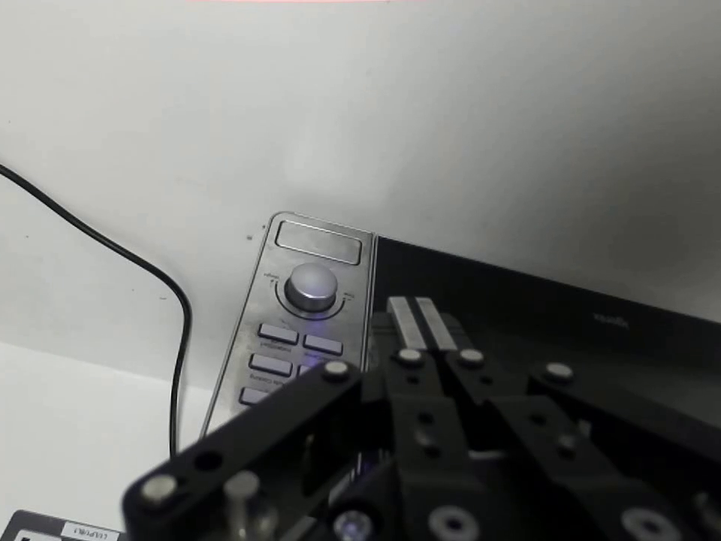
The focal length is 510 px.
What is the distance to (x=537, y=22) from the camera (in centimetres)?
28.8

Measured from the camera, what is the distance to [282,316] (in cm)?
30.5

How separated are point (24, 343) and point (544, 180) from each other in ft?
1.82

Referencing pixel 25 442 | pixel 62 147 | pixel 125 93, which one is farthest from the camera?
pixel 25 442

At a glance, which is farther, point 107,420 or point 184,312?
point 107,420

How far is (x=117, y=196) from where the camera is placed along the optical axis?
38.9 cm

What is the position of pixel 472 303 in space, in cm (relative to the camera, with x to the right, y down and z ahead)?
(7.5, 2.2, 35.8)

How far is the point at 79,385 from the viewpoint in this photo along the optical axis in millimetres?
547

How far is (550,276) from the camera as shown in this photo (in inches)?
16.58

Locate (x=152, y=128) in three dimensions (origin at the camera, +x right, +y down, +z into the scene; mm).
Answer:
(-144, -99, 345)

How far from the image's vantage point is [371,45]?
30.0 centimetres

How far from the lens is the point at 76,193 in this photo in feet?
1.28

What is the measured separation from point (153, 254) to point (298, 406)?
370mm

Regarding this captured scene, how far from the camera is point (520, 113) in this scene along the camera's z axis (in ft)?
1.07

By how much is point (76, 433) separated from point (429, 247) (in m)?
0.41

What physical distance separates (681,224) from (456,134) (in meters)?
0.17

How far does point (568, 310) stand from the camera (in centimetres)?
38.2

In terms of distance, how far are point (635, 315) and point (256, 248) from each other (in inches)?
11.47

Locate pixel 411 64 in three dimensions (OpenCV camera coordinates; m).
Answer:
(0.029, -0.121, 0.307)

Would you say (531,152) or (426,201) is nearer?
(531,152)

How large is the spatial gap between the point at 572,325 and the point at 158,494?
13.49 inches

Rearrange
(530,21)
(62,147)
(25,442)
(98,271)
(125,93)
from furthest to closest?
(25,442), (98,271), (62,147), (125,93), (530,21)

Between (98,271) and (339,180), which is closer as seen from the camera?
(339,180)
